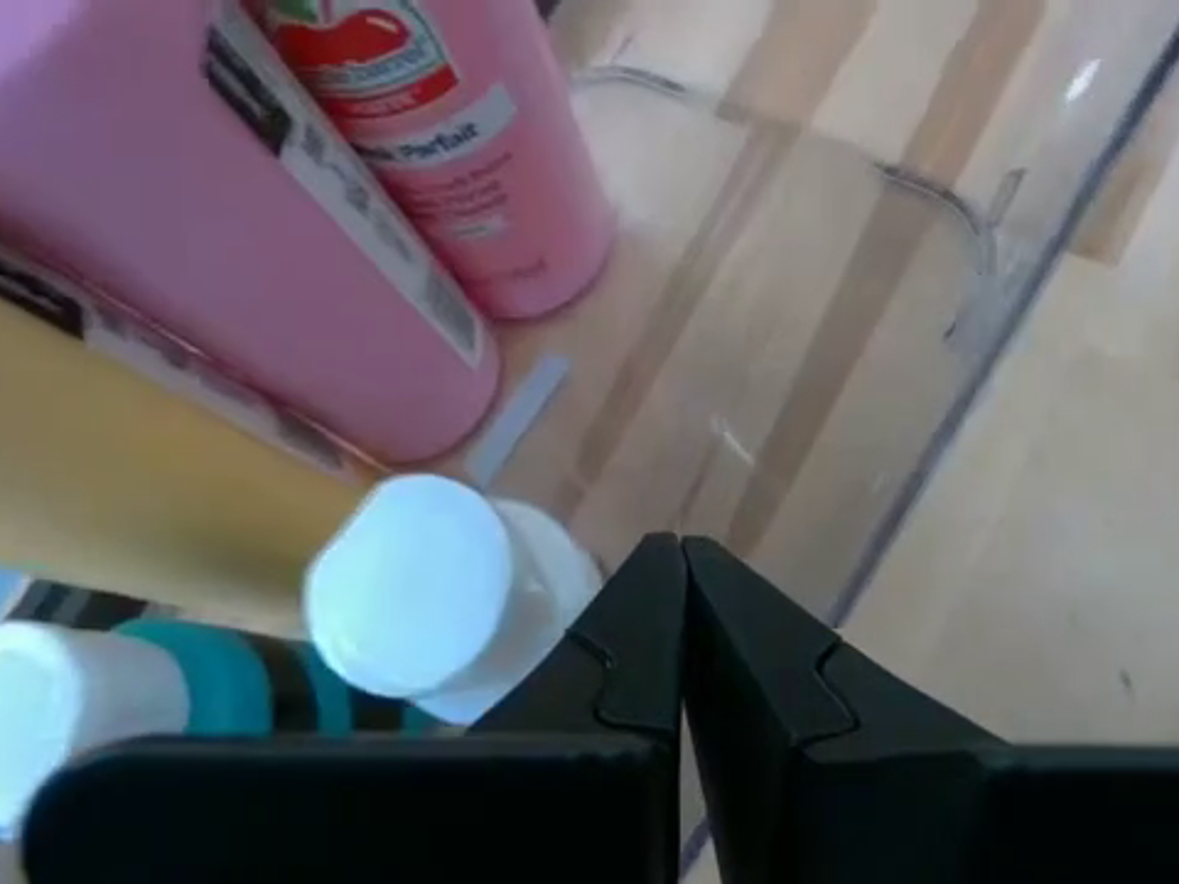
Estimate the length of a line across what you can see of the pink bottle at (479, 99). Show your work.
Real size ≈ 4.2 cm
Edges: (381, 175), (549, 46)
Size in the image = sqrt((549 - 381)^2 + (175 - 46)^2) = 212 px
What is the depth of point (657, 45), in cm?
24.6
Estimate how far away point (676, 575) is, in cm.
9.0
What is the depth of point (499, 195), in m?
0.170
